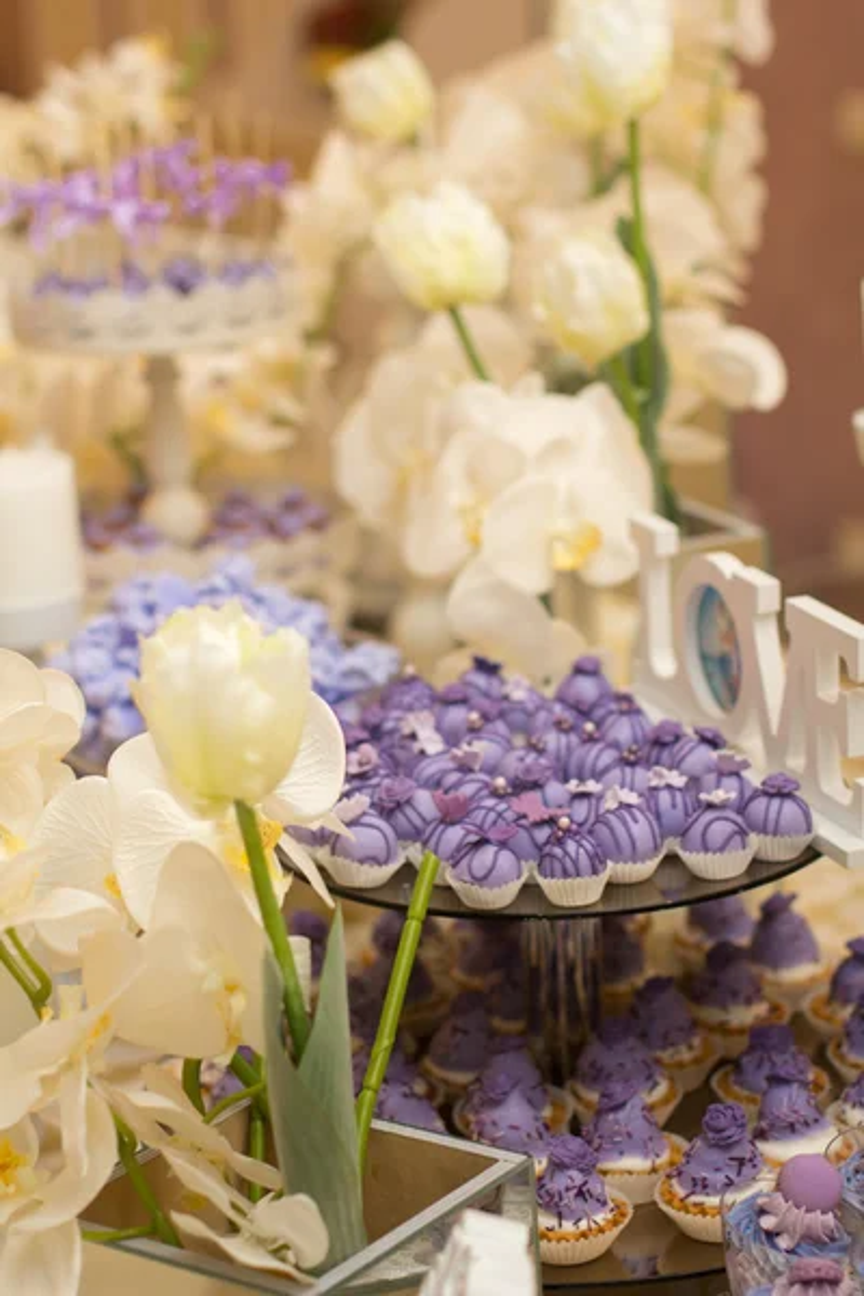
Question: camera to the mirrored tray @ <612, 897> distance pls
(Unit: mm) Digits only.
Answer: 1497

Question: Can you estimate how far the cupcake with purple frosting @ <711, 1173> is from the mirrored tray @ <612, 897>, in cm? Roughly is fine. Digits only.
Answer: 14

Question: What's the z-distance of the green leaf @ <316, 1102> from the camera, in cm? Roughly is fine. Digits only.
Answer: 126

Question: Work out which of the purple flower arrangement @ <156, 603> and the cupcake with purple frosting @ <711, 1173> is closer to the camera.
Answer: cupcake with purple frosting

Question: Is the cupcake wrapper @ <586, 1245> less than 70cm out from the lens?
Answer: No

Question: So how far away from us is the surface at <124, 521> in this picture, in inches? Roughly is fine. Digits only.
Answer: 87

